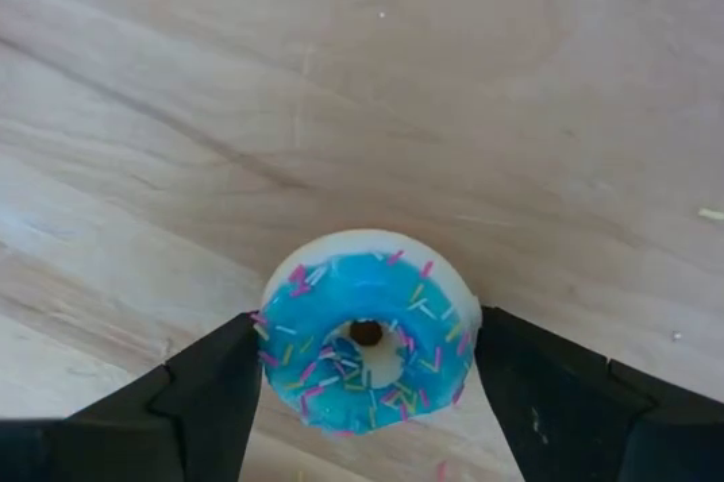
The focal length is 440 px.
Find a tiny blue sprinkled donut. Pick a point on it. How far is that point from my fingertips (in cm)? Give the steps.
Where the fingertips would meet: pixel (365, 320), depth ≈ 11.0 cm
Tiny blue sprinkled donut: pixel (361, 350), depth ≈ 10.4 cm
Forward = object depth − fingertip depth = 10.4 − 11.0 = -0.6 cm
Right of the fingertips ≈ -0.2 cm
Down from the fingertips ≈ 0.6 cm
Distance = √(forward² + right² + down²) = √((-0.6)² + (-0.2)² + 0.6²) = 0.9 cm
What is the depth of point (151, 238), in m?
0.111
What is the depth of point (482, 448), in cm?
12.1
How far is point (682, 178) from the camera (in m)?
0.093
